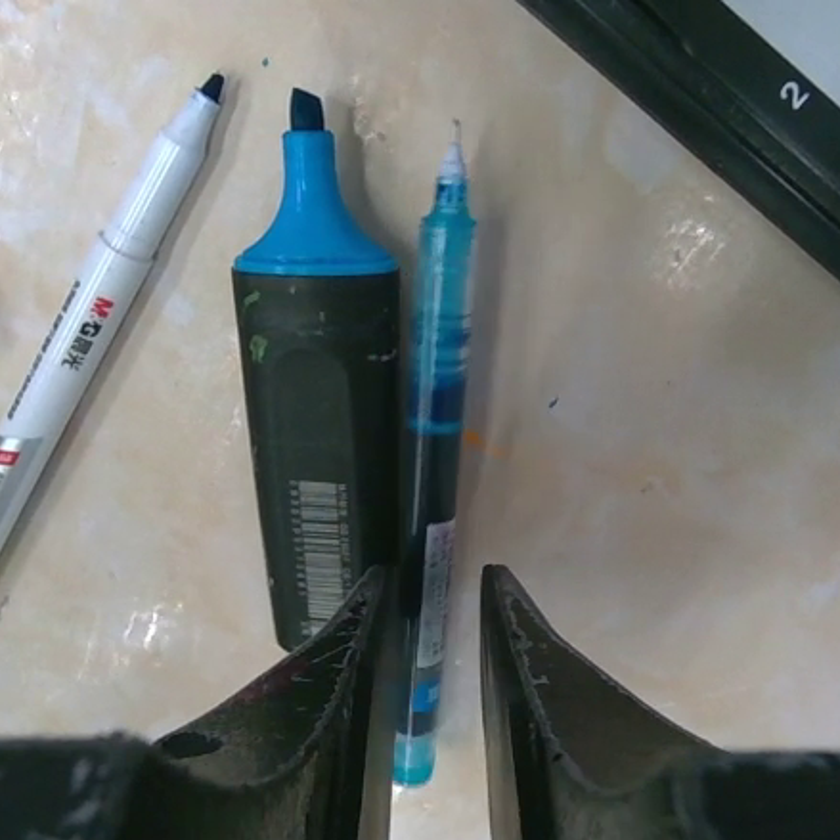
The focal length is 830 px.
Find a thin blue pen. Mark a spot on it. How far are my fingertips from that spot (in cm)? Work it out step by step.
Where the fingertips would meet: pixel (441, 579), depth ~ 14.9 cm
Thin blue pen: pixel (437, 349), depth ~ 13.4 cm
Forward = object depth - fingertip depth = 13.4 - 14.9 = -1.5 cm
Right of the fingertips ~ 0.0 cm
Down from the fingertips ~ -3.9 cm
Straight-line distance = sqrt(forward**2 + right**2 + down**2) = sqrt((-1.5)**2 + 0.0**2 + (-3.9)**2) = 4.2 cm
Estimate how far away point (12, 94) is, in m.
0.140
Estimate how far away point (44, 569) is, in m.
0.173
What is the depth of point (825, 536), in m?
0.151
